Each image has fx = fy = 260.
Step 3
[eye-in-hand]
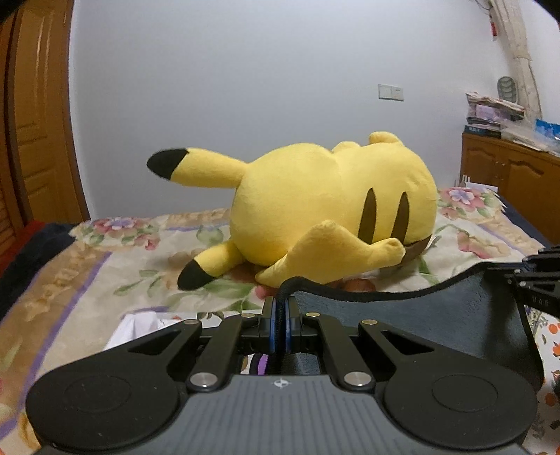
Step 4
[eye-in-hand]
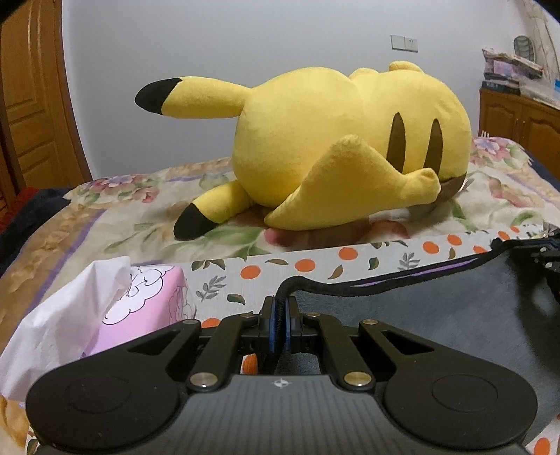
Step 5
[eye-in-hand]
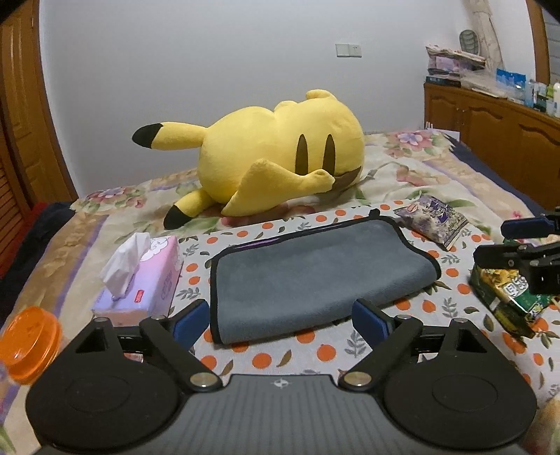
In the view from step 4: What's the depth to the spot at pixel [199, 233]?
~14.9 inches
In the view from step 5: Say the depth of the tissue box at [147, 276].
~12.1 inches
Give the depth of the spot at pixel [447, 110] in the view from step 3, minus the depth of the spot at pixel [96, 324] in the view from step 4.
46.5 inches
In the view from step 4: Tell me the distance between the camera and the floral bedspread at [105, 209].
~18.2 inches
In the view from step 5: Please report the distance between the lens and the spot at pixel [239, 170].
~19.6 inches
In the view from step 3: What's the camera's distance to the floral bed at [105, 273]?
~17.8 inches
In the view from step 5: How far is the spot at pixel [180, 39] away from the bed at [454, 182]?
~60.9 inches
